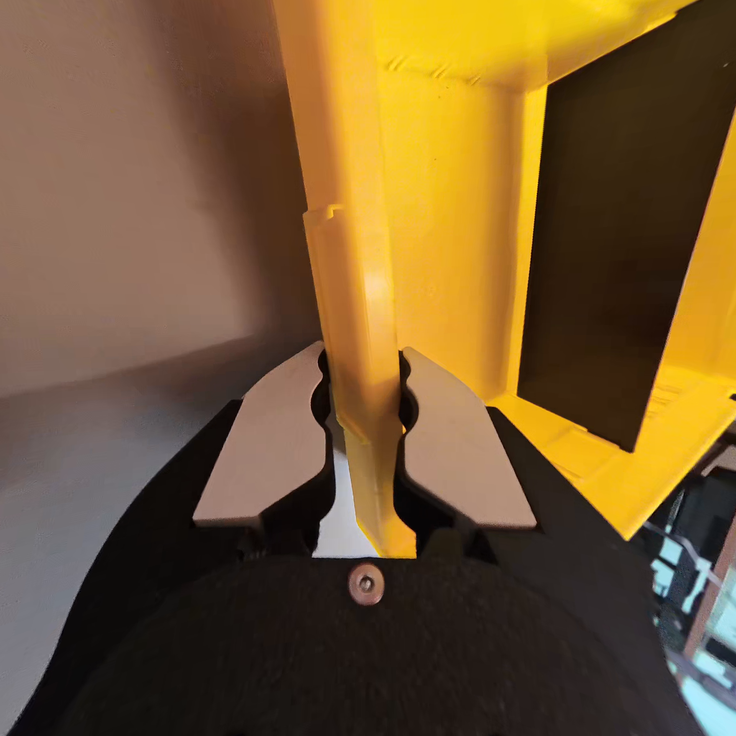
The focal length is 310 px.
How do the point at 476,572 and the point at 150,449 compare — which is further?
the point at 150,449

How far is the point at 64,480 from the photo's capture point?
0.111m

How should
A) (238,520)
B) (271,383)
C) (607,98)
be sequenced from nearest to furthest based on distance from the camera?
(238,520) → (271,383) → (607,98)

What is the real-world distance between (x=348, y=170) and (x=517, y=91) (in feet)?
0.481

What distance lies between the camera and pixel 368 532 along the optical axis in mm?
140

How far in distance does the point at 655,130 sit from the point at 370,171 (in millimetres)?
142

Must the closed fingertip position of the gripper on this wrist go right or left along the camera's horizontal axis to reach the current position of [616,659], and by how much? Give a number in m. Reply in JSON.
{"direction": "right", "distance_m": 0.037}

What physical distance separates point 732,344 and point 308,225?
1.014 feet

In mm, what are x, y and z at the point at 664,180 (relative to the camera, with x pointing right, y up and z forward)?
(130, 82, 135)

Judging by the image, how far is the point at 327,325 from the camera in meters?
0.108

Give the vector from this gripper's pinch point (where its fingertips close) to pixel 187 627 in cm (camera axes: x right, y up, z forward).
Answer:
(-2.5, -4.5, -10.0)

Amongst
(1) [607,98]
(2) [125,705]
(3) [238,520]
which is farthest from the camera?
(1) [607,98]

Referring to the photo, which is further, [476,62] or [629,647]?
[476,62]

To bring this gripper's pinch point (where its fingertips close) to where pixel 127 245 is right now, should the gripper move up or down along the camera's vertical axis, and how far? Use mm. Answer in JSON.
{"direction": "up", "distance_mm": 34}

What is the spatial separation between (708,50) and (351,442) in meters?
0.200

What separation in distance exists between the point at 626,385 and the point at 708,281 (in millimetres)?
139

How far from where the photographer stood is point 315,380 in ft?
0.335

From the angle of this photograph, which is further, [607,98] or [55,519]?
[607,98]

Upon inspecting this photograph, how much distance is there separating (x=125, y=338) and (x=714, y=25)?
24.2cm

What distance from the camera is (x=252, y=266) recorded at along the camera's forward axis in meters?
0.127

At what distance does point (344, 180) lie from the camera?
0.080 metres

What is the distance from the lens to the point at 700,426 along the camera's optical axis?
18.6cm

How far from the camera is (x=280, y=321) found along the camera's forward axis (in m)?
0.138

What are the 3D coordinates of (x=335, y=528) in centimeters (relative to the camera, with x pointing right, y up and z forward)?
(-1.9, -9.4, 18.2)

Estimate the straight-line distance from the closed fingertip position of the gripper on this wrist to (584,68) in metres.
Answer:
0.170

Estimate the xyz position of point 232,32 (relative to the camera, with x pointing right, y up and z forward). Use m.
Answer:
(-0.047, 0.116, 0.107)

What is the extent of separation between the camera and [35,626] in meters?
0.116
